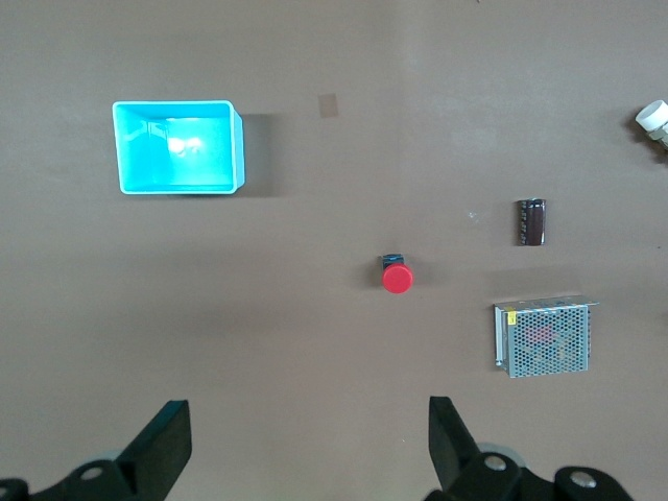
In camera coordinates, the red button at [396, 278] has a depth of 19.9 inches.
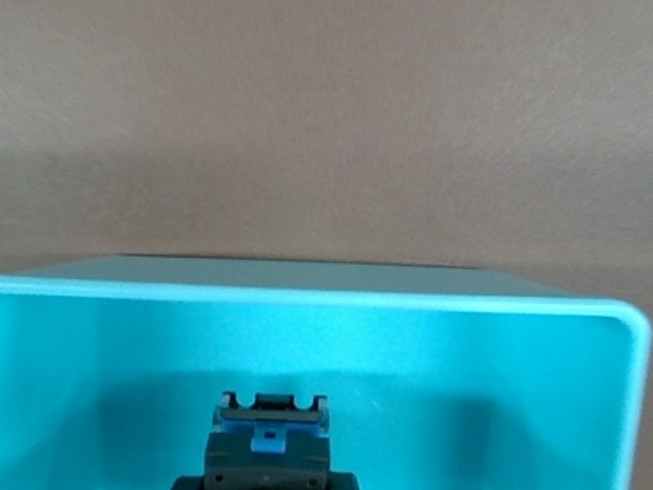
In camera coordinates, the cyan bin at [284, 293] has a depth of 5.1 inches.
